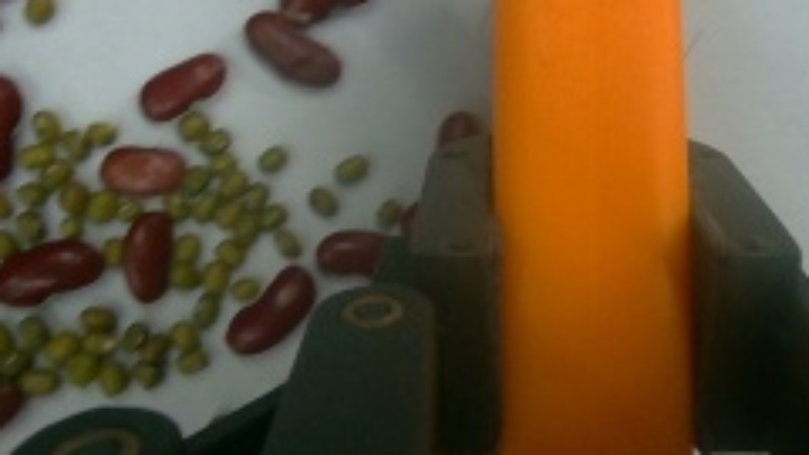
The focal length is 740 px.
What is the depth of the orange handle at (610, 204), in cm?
7.0
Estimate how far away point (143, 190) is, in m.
0.12
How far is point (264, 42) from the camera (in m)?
0.13
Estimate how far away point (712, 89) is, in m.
0.16
